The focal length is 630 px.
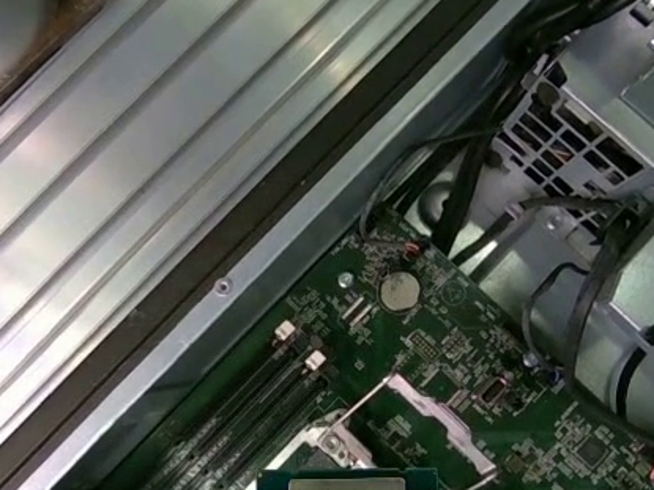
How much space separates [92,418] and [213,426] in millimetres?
148

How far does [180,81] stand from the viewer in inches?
14.57

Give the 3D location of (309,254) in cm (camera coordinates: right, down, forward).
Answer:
(-0.9, 0.5, 30.8)

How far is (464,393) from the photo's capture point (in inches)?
12.27

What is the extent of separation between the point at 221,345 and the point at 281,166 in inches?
5.82

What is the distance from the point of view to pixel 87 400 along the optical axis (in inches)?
6.55

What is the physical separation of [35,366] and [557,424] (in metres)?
0.28

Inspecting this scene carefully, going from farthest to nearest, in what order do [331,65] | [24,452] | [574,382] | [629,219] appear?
[331,65]
[574,382]
[629,219]
[24,452]

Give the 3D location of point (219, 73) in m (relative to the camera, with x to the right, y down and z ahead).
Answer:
(-0.063, -0.100, 0.371)

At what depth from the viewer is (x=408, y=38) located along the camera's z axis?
18.3cm

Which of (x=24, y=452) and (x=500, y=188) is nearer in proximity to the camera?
(x=24, y=452)

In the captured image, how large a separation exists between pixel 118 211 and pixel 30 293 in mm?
69

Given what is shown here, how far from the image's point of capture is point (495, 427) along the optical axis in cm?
30.9

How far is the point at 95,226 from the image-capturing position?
357mm

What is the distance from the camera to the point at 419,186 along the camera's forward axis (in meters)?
0.34

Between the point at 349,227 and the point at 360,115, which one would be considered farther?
the point at 349,227

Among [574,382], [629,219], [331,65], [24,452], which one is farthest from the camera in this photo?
[331,65]

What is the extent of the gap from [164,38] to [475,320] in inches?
9.50

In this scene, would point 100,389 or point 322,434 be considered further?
point 322,434

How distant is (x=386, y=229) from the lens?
32.7 cm

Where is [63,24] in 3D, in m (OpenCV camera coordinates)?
(-0.153, -0.128, 0.365)

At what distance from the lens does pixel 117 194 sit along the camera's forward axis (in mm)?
360

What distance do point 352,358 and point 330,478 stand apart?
0.16 meters
